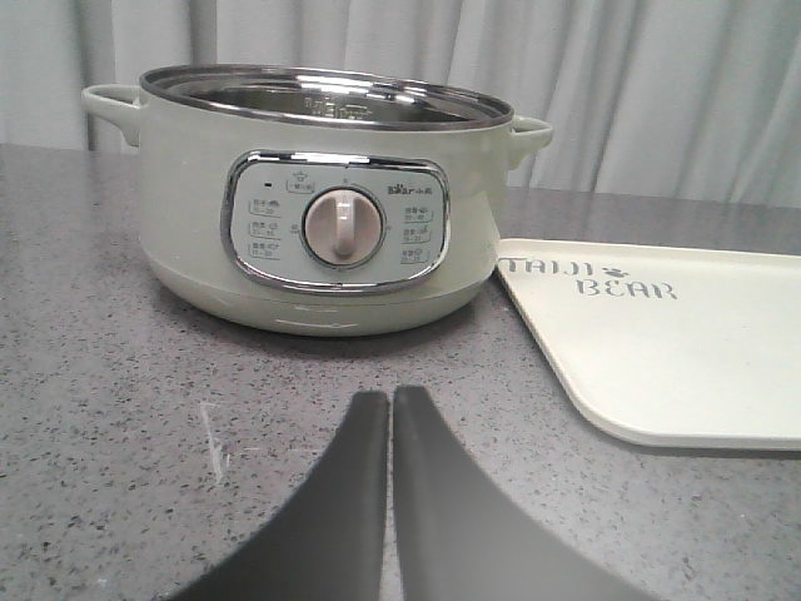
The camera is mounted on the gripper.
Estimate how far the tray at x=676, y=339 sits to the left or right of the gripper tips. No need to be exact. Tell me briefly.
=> From here, 8 inches right.
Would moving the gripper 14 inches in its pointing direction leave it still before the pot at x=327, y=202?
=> no
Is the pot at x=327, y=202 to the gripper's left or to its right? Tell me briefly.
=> I'm going with left.
